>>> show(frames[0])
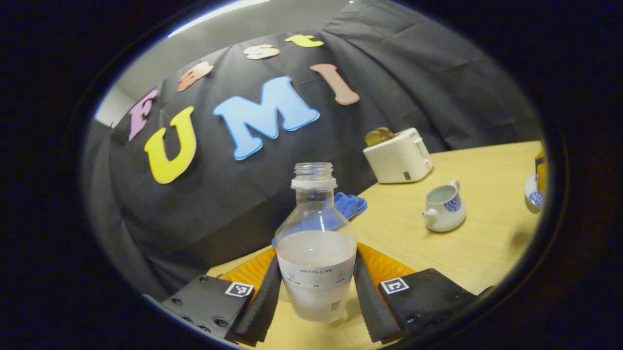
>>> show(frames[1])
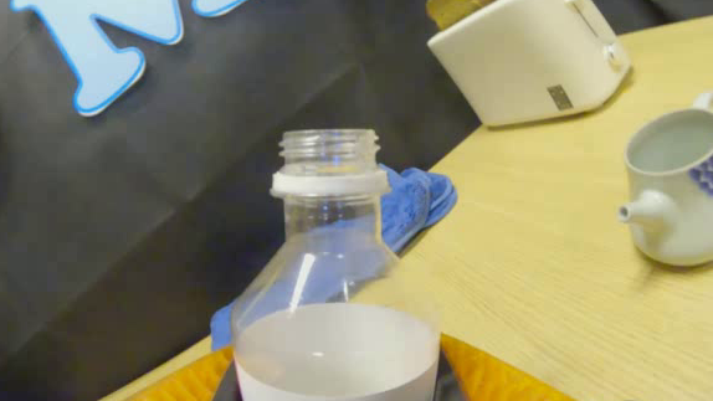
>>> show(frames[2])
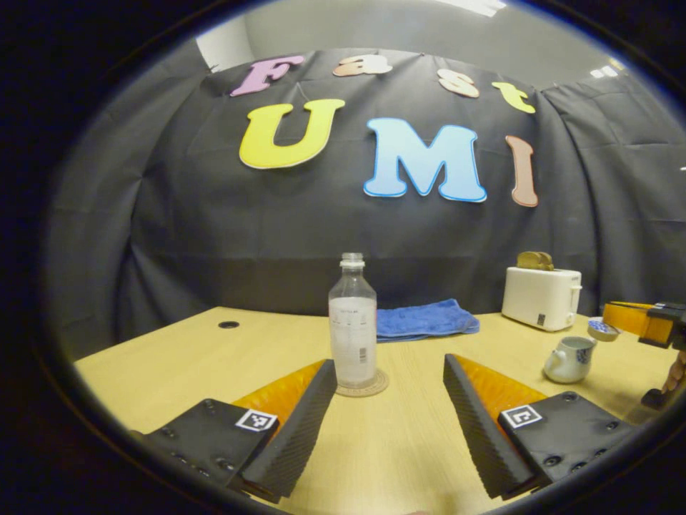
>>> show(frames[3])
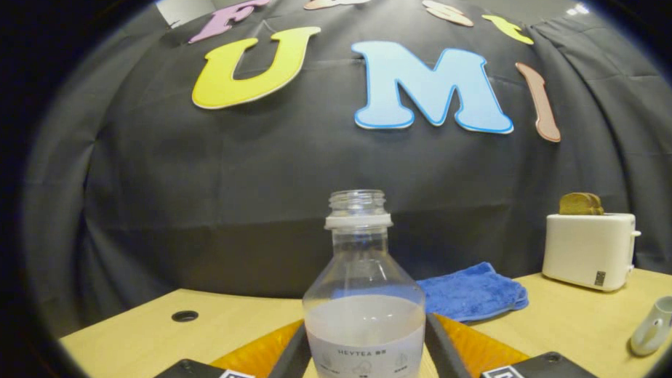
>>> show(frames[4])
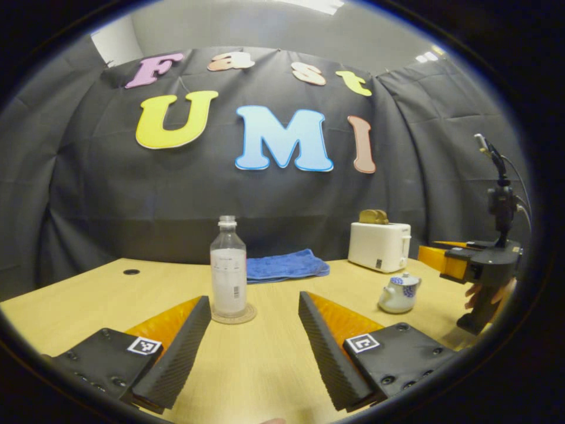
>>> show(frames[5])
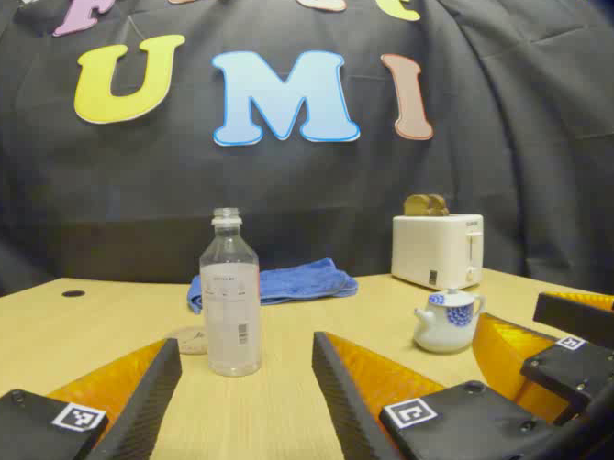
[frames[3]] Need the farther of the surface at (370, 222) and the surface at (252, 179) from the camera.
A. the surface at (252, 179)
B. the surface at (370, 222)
A. the surface at (252, 179)
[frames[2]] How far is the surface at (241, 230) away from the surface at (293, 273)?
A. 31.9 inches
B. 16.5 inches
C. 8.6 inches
C. 8.6 inches
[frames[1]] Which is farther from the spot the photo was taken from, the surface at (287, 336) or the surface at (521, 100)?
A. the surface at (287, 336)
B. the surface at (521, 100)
B. the surface at (521, 100)
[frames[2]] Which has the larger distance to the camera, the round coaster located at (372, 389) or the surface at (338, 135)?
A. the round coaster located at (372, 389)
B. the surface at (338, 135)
B. the surface at (338, 135)
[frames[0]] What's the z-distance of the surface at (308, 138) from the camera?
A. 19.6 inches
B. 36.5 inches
A. 19.6 inches
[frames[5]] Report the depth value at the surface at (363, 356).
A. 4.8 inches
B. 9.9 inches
A. 4.8 inches
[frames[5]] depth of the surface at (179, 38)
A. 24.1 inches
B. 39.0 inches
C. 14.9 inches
A. 24.1 inches
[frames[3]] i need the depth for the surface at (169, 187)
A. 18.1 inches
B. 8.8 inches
A. 18.1 inches
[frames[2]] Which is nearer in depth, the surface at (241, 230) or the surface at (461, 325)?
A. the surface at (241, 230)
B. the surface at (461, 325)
B. the surface at (461, 325)
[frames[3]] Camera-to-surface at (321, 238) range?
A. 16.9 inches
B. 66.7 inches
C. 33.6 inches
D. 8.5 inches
A. 16.9 inches
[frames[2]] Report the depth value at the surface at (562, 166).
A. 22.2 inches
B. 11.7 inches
A. 22.2 inches
